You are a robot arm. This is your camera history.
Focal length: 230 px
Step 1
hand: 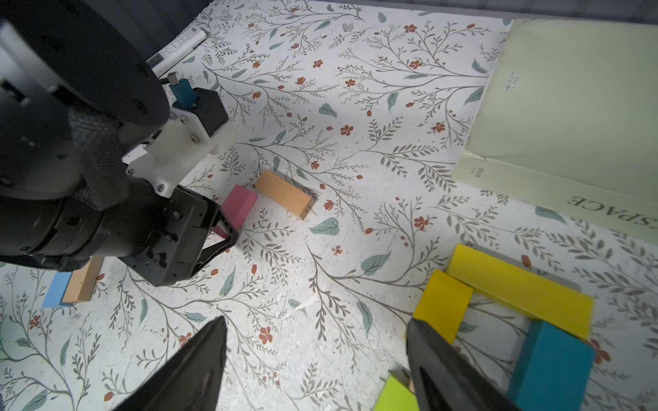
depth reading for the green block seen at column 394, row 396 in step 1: 168 mm
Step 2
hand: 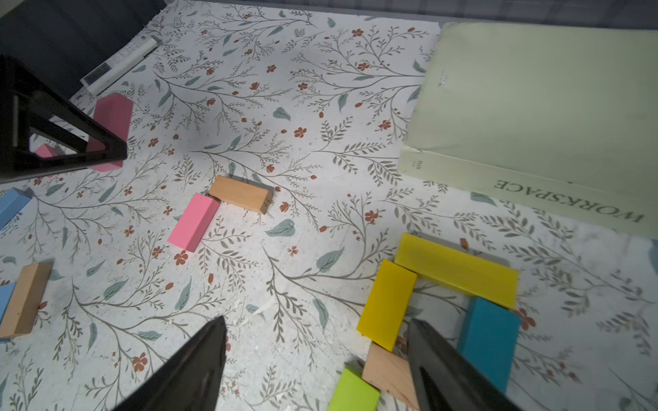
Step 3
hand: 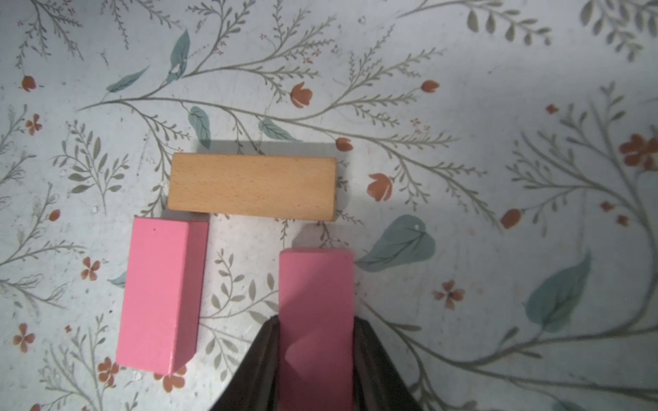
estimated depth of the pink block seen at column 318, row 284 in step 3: 82 mm
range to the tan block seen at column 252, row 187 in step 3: 97 mm
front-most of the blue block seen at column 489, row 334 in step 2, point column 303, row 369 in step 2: The blue block seen at column 489, row 334 in step 2
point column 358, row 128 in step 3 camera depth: 106 mm
